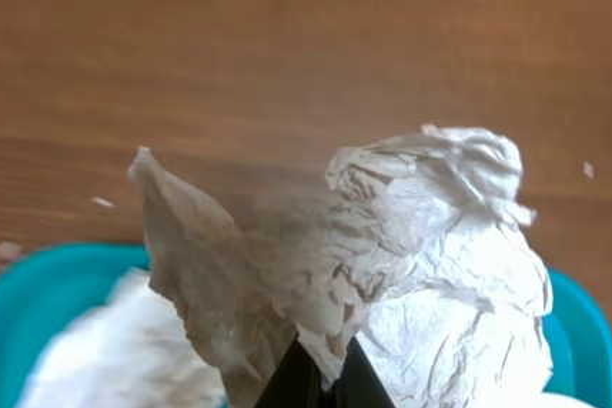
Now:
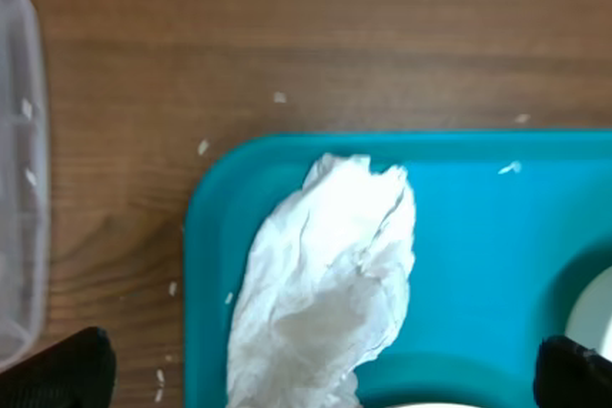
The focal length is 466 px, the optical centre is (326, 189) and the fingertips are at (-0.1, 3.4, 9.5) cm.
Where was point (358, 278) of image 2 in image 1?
out of view
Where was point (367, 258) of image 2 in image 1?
[166, 389]
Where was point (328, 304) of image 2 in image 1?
out of view
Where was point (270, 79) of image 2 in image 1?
[98, 180]
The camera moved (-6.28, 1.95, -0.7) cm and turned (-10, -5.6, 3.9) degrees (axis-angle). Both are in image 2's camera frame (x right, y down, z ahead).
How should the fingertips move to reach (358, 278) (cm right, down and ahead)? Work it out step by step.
In image 1: out of view, so can't triangulate
Depth by eye ≈ 21.8 cm
Right of the camera = (x − centre x) × depth ÷ focal length = (358 − 326) × 21.8 ÷ 466 = 1.5 cm
Down from the camera = (y − centre y) × depth ÷ focal length = (278 − 189) × 21.8 ÷ 466 = 4.2 cm
Offset = (right, down, depth) − fingertips = (1.5, 4.2, 21.8) − (-0.1, 3.4, 9.5) = (1.6, 0.8, 12.3) cm
Between the fingers? no
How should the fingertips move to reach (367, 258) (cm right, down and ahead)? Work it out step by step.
In image 1: (166, 389)
Lens distortion: small
Corrected for the turn = (166, 389) rotated by (10, 5.6, -3.9) degrees = (233, 303)
Shift in x = 233 − 367 = -134 px
Pixels from centre = 233 − 326 = -93 px
Depth = (focal length × move right − pixels from centre × move ahead) ÷ shift = (466 × (-6.28) − (-93) × (-0.7)) ÷ (-134) = (-2926.48 − 65.1) ÷ (-134) = -2991.58 ÷ (-134) = 22.3 cm
Right of the camera = (x − centre x) × depth ÷ focal length = (367 − 326) × 22.3 ÷ 466 = 2.0 cm
Down from the camera = (y − centre y) × depth ÷ focal length = (258 − 189) × 22.3 ÷ 466 = 3.3 cm
Offset = (right, down, depth) − fingertips = (2.0, 3.3, 22.3) − (-0.1, 3.4, 9.5) = (2.1, -0.1, 12.8) cm
Between the fingers? no
